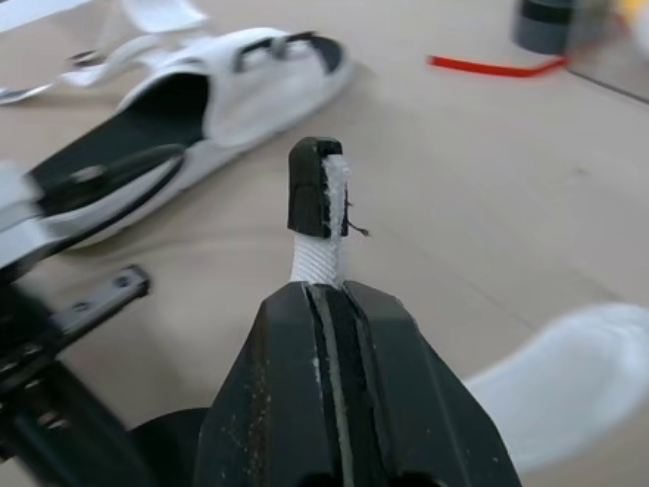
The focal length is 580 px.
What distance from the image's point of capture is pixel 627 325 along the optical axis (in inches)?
6.96

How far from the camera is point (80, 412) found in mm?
189

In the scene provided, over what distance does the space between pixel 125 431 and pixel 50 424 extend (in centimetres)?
2.5

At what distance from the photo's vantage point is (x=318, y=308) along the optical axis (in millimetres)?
79

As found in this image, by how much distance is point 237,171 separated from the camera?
1.156ft

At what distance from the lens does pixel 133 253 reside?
0.303 meters

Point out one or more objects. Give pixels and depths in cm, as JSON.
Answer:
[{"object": "strap", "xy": [318, 250], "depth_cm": 9.5}]

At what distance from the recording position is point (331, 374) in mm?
67

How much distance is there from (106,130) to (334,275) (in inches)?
12.24

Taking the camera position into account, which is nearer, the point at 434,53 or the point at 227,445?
the point at 227,445

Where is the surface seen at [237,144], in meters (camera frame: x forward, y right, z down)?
(0.355, -0.054, -0.061)

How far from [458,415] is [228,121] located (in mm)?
303

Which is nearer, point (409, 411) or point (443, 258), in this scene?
point (409, 411)

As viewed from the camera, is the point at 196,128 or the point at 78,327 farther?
the point at 196,128

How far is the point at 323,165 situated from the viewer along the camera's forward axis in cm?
9.8

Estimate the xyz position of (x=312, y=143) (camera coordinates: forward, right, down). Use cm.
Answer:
(10.5, -0.2, -1.8)

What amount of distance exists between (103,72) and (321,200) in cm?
35.6

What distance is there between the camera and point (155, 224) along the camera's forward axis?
1.049 ft
